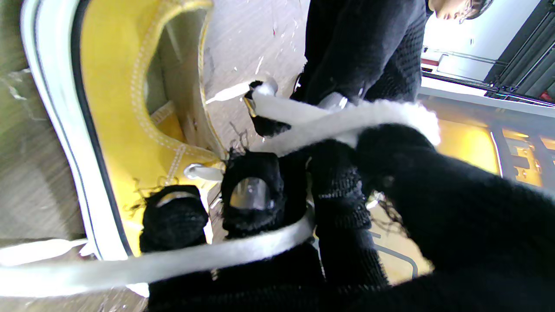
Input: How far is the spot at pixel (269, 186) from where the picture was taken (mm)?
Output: 84 millimetres.
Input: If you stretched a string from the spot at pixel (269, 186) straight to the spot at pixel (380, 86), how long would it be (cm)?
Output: 9.4 centimetres.
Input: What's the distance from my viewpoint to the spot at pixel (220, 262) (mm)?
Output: 80 millimetres.
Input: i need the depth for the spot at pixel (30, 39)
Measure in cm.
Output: 9.5 centimetres.
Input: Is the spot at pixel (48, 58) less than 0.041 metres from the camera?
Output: No.
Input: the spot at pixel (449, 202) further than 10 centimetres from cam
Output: No.
